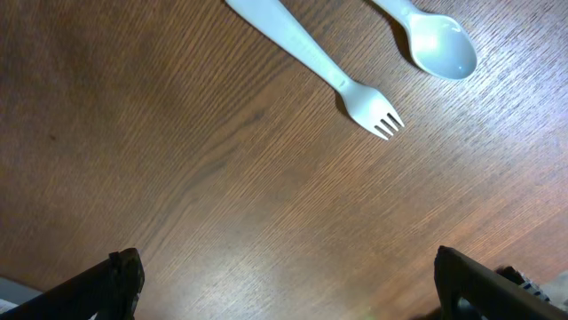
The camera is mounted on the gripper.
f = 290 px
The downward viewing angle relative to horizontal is 61 deg.
